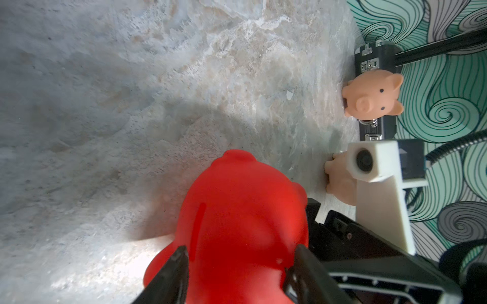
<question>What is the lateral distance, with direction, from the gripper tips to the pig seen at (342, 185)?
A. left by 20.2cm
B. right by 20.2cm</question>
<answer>B</answer>
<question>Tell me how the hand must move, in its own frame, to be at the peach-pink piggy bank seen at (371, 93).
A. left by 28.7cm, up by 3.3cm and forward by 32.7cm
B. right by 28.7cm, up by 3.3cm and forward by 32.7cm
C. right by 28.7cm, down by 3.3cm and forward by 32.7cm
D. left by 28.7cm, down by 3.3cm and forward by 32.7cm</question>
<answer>B</answer>
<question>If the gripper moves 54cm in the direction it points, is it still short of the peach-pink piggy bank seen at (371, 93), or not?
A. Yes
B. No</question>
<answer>B</answer>
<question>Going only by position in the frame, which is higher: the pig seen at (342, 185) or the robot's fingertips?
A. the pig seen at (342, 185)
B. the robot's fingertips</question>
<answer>A</answer>
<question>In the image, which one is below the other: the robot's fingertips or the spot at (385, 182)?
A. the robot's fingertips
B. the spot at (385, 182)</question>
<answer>A</answer>
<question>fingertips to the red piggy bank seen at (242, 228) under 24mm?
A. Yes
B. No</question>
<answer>A</answer>
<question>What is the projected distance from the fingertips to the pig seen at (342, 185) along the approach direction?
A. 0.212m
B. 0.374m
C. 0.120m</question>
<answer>A</answer>
